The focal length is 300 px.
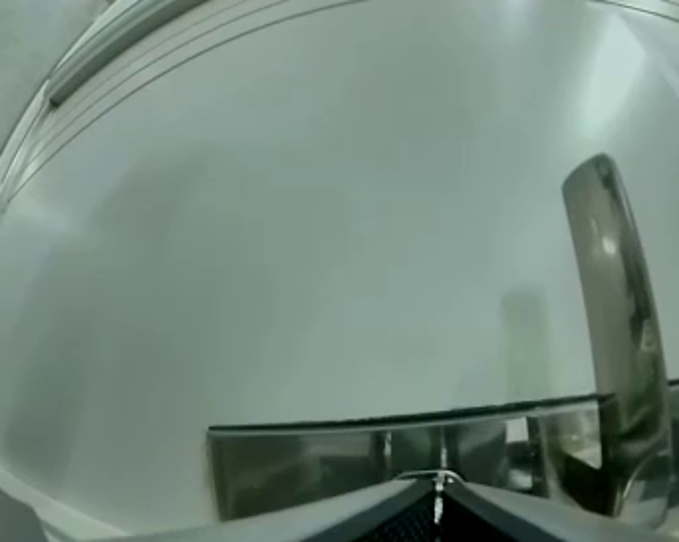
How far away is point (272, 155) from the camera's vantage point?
238 mm

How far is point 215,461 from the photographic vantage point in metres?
0.17

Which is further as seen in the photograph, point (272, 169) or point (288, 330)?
point (272, 169)

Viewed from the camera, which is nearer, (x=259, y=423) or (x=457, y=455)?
(x=457, y=455)

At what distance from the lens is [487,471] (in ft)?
0.35

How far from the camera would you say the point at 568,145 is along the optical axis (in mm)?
156

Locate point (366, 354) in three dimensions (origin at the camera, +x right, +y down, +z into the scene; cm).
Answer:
(1.3, 4.4, 15.6)

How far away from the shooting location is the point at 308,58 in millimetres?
281

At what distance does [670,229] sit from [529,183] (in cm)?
9.8

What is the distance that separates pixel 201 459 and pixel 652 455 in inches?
9.09

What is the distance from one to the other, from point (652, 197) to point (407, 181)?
0.531 feet

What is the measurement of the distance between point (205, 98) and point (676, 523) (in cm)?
51.3

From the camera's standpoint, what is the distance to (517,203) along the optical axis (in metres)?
0.15

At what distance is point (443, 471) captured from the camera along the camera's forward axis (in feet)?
0.36

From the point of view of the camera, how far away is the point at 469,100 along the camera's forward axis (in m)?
0.20

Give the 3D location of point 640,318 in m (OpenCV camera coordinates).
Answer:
(0.087, 0.011, 0.058)

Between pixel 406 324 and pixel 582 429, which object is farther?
pixel 406 324

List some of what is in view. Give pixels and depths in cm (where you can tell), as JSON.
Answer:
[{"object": "lever handle", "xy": [614, 320], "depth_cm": 6.5}, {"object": "steel lock plate", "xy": [300, 467], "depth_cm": 14.1}, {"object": "thin metal key", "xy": [443, 479]}]
